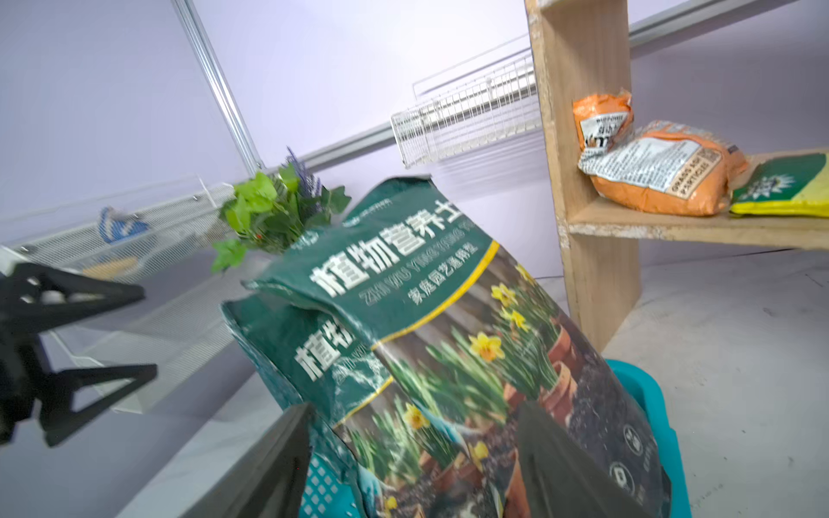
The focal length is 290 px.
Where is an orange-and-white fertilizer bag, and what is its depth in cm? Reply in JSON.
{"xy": [666, 168], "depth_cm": 27.2}
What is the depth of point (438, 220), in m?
0.288
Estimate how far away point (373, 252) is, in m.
0.239
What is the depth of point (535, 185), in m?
0.574
